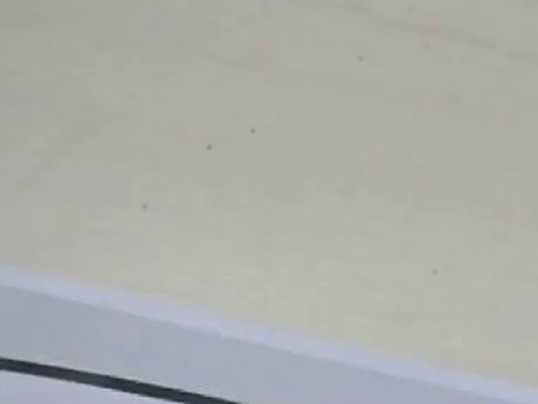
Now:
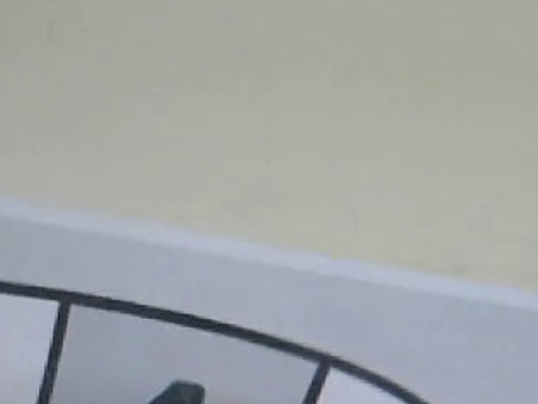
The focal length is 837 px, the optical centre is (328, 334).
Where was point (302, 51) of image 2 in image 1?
[466, 165]
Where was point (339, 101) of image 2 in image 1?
[503, 218]
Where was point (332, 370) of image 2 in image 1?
out of view
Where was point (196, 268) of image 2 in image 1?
[355, 383]
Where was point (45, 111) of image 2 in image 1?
[205, 212]
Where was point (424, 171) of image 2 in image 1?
out of view
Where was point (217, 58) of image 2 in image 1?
[379, 167]
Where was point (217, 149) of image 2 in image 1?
[378, 260]
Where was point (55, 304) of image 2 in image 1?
out of view
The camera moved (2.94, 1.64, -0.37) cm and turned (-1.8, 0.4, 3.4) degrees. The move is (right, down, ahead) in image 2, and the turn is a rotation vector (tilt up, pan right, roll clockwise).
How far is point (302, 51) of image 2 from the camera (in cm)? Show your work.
In image 1: (466, 165)
Lens distortion: small
Without the rotation = (466, 165) rotated by (1.8, -0.4, -3.4) degrees = (450, 130)
Parallax in x = 450 - 302 = 148 px
Pixels from centre = 450 - 328 = 122 px
Depth = (focal length * move right - pixels from centre * move ahead) / parallax = (837 * 2.94 - 122 * (-0.37)) / 148 = (2460.78 - (-45.14)) / 148 = 2505.92 / 148 = 16.9 cm
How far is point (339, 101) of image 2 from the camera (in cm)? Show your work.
In image 1: (503, 218)
Lens distortion: small
Without the rotation = (503, 218) rotated by (1.8, -0.4, -3.4) degrees = (490, 181)
Parallax in x = 490 - 339 = 151 px
Pixels from centre = 490 - 328 = 162 px
Depth = (focal length * move right - pixels from centre * move ahead) / parallax = (837 * 2.94 - 162 * (-0.37)) / 151 = (2460.78 - (-59.94)) / 151 = 2520.72 / 151 = 16.7 cm
